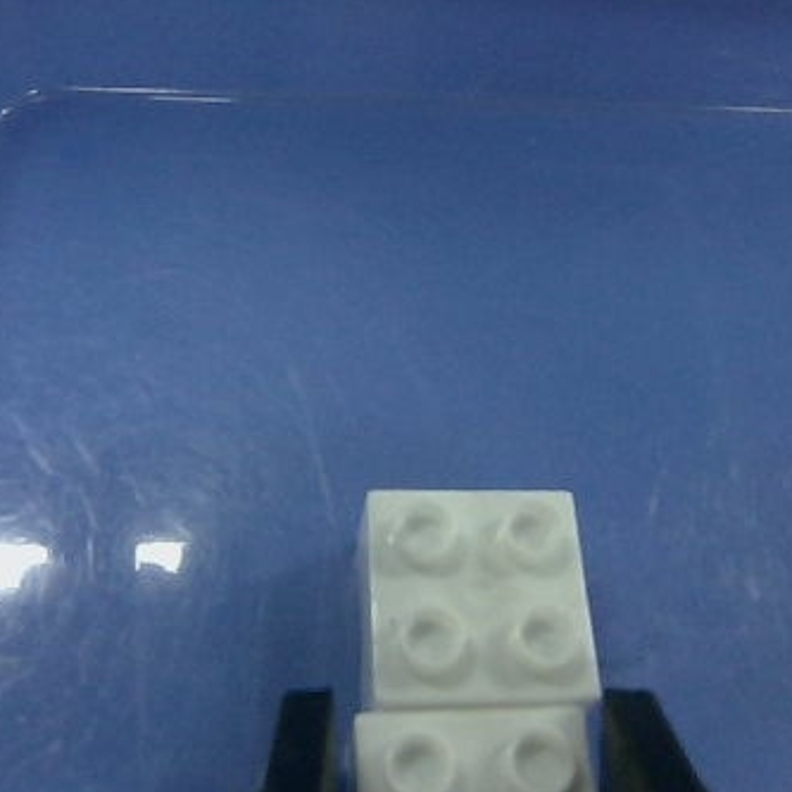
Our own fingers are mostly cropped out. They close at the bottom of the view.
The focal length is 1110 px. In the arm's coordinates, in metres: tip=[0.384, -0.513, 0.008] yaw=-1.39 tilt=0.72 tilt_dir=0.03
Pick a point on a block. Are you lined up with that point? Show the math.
Block: at (474, 619)
Spot straight below the gripper: (469, 757)
Offset right in the picture ≈ -0.001 m
Offset up in the picture ≈ 0.016 m
Picture right, in the arm's axes = (cos(yaw), sin(yaw)) = (cos(-1.39), sin(-1.39)) = (0.180, -0.984)
Picture up, in the arm's axes = (-sin(yaw), cos(yaw)) = (0.984, 0.180)
Move = offset right × picture right + offset up × picture up = -0.001 × (0.180, -0.984) + 0.016 × (0.984, 0.180) = (0.016, 0.004) m
Target = tip + move = (0.384, -0.513) + (0.016, 0.004) = (0.400, -0.509) m
Length of the move = √(0.016² + 0.004²) = 0.016 m
Lined up (within 0.02 m)? 0.016 < 0.02, so yes
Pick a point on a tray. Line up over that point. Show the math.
Tray: at (189, 227)
Spot straight below the gripper: (469, 757)
Offset right in the picture ≈ -0.050 m
Offset up in the picture ≈ 0.101 m
Picture right, in the arm's axes = (cos(yaw), sin(yaw)) = (cos(-1.39), sin(-1.39)) = (0.180, -0.984)
Picture up, in the arm's axes = (-sin(yaw), cos(yaw)) = (0.984, 0.180)
Move = offset right × picture right + offset up × picture up = -0.050 × (0.180, -0.984) + 0.101 × (0.984, 0.180) = (0.090, 0.067) m
Target = tip + move = (0.384, -0.513) + (0.090, 0.067) = (0.474, -0.446) m
Length of the move = √(0.090² + 0.067²) = 0.112 m
Lined up before moving (within 0.02 m)? 0.112 ≥ 0.02, so no
